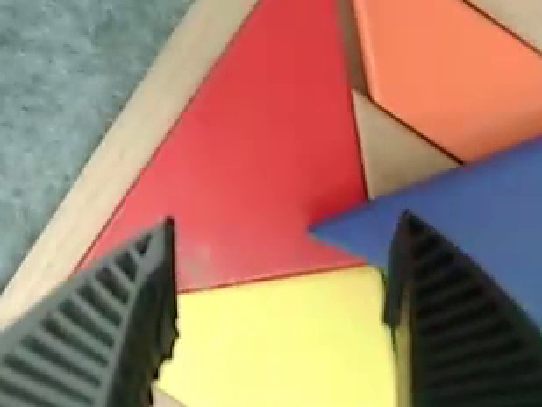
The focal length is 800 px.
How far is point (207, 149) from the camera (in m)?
0.144
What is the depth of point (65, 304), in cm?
10.2
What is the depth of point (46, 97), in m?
0.151
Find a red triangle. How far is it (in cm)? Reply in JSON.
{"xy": [256, 162], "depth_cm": 14.4}
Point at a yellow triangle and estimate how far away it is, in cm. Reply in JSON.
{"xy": [285, 364], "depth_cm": 15.2}
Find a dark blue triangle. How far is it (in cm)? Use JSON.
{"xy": [521, 209], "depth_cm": 13.9}
